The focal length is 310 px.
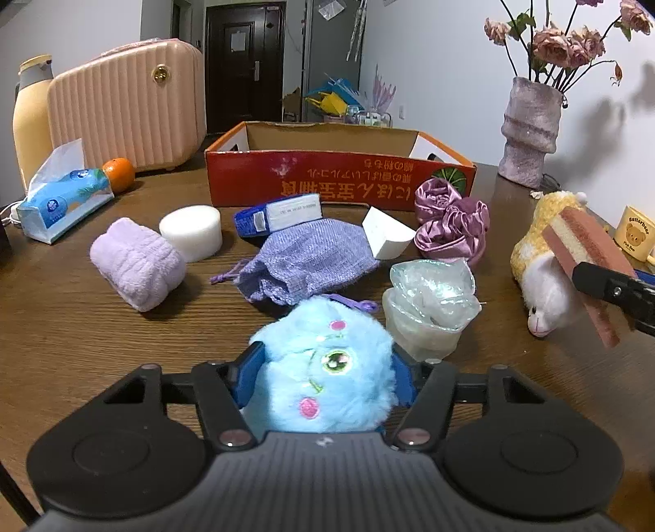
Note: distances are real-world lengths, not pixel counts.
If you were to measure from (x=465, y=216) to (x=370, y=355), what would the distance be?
185mm

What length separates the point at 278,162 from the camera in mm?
318

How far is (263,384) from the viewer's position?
0.12m

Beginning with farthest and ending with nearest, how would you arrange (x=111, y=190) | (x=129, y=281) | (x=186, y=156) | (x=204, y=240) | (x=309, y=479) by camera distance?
(x=186, y=156) → (x=111, y=190) → (x=204, y=240) → (x=129, y=281) → (x=309, y=479)

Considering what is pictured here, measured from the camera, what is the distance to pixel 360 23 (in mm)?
2152

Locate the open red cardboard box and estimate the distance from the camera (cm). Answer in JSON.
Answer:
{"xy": [339, 180], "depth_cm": 33.7}

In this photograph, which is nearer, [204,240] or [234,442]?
[234,442]

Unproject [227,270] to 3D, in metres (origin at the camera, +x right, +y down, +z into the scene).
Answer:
(-0.084, -0.002, 0.251)

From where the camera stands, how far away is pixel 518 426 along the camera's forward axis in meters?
0.06

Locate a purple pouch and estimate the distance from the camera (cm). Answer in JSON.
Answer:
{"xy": [307, 258], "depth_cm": 20.0}

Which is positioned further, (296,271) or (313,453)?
(296,271)

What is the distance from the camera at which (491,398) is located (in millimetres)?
72

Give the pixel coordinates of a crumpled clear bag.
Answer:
(429, 302)

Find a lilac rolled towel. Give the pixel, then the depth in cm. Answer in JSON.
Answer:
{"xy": [137, 267], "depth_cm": 18.3}

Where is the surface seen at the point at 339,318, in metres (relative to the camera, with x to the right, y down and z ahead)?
(0.007, 0.022, 0.146)

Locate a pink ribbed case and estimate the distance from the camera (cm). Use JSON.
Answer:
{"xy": [127, 110], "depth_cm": 37.3}

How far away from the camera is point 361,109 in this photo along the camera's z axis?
2102 mm

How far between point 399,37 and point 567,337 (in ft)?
6.94

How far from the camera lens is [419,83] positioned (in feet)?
4.64

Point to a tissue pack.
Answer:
[61,200]

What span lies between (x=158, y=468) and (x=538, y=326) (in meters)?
0.25

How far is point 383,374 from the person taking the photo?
0.12 meters

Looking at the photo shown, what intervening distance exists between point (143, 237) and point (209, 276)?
0.07m
